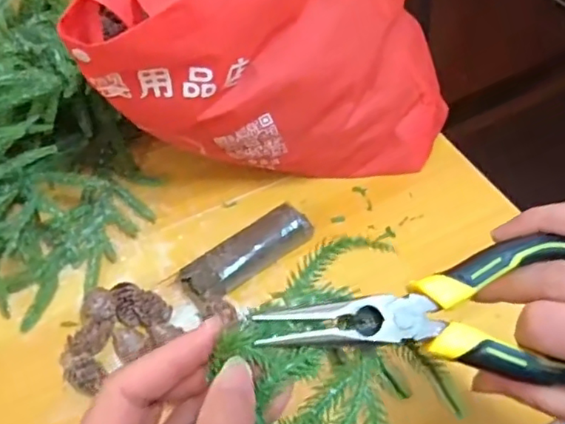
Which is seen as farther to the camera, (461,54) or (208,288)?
(461,54)

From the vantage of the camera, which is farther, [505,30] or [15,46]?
[505,30]

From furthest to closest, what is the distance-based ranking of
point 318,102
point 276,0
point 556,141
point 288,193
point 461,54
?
1. point 461,54
2. point 556,141
3. point 288,193
4. point 318,102
5. point 276,0

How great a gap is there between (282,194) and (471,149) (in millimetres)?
517

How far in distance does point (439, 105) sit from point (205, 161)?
236 millimetres

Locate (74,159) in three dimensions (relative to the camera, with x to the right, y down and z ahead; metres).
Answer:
(-0.197, -0.050, 0.571)

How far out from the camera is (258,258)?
1.568ft

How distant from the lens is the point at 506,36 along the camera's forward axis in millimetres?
790

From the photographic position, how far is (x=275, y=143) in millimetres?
489

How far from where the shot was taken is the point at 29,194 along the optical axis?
1.746 feet

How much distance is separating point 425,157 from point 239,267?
0.215 m

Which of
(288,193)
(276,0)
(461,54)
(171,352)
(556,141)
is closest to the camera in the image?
(171,352)

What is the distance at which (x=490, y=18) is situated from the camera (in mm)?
800

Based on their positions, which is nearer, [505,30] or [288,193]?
[288,193]

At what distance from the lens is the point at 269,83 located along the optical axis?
45.7cm

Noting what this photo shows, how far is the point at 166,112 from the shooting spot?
0.432 meters

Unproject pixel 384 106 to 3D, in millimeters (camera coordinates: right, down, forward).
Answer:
(92, -95, 522)

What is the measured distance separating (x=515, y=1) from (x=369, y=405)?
68.4cm

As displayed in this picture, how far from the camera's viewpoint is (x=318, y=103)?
49.2 cm

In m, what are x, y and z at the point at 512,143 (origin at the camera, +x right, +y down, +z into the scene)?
(0.348, -0.104, 0.865)

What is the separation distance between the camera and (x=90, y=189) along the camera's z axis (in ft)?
1.847

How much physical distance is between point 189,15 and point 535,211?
0.777 ft

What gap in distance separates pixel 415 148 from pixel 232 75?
0.689 ft
